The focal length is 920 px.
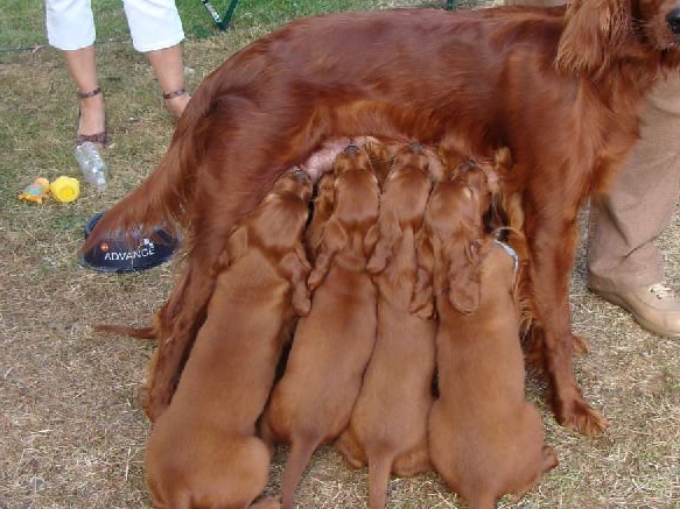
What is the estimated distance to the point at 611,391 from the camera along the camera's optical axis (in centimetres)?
293

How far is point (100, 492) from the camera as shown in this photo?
256 cm

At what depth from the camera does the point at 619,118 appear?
8.66 ft

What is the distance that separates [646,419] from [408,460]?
0.84m

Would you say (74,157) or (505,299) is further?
(74,157)

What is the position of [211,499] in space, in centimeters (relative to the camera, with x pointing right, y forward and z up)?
(-31, 228, -60)

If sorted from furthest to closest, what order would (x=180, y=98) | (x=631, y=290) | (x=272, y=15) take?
(x=272, y=15) → (x=180, y=98) → (x=631, y=290)

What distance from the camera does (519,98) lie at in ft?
8.51

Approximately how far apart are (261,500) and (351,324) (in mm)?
522

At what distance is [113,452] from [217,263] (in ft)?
2.05

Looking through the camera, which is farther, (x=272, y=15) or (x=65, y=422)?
(x=272, y=15)

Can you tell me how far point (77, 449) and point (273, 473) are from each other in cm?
60

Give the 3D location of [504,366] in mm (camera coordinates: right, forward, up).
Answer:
(434, 2431, -295)

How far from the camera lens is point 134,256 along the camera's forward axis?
11.7 ft

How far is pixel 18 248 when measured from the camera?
3.79m

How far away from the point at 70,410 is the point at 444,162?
139 centimetres

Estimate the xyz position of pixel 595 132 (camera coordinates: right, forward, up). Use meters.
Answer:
(0.73, 2.61, 0.35)

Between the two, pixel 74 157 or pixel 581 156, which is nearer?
pixel 581 156

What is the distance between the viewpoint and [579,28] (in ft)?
8.14

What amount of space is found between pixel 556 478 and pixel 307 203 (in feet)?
3.43

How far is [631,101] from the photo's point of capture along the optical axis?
8.65 ft

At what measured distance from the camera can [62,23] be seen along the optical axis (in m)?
4.24

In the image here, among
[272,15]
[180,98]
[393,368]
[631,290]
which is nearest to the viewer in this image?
[393,368]
